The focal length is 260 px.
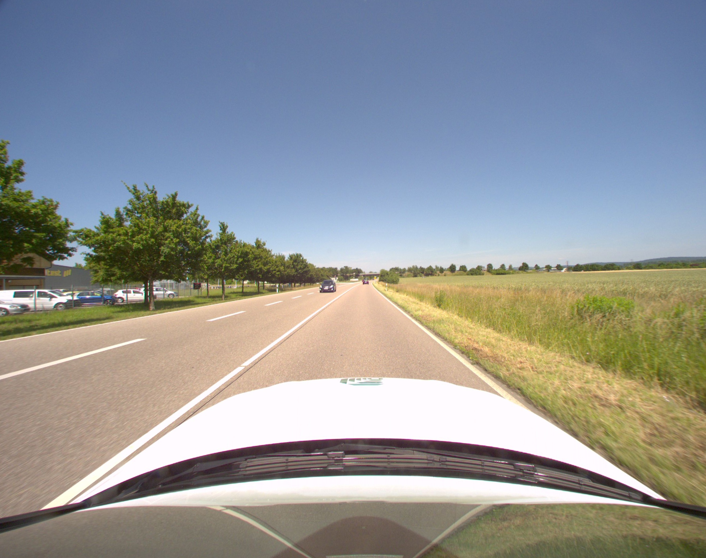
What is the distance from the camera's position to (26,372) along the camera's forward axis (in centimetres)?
456

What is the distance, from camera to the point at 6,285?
3103cm

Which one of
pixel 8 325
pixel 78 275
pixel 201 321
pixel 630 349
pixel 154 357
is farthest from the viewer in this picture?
pixel 78 275

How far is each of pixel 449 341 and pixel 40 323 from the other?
22.4 metres

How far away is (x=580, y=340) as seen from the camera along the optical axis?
5591mm

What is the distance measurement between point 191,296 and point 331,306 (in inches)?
1207

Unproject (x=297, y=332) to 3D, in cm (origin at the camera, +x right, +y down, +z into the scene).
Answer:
(-176, 157, 770)

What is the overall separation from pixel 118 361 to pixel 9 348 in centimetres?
369

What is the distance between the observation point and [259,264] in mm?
37070

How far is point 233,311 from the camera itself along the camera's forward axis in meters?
13.5

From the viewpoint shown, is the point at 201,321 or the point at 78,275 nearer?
the point at 201,321

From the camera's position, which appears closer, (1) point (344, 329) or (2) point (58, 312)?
(1) point (344, 329)

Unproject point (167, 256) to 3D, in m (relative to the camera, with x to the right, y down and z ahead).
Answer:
(-12.63, -1.39, 17.51)

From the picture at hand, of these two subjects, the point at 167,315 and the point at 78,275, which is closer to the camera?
the point at 167,315

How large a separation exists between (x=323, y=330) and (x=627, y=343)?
667cm

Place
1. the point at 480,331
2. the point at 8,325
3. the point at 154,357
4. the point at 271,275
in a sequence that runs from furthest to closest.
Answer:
the point at 271,275 > the point at 8,325 > the point at 480,331 > the point at 154,357

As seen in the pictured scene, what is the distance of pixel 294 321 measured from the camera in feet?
31.2

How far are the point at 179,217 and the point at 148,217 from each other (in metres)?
1.98

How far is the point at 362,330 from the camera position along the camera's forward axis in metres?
7.79

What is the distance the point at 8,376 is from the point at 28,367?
468 mm

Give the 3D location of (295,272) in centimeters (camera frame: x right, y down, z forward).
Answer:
(-1365, -109, 5805)

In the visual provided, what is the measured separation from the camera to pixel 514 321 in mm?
8498

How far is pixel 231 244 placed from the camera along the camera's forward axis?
2903cm
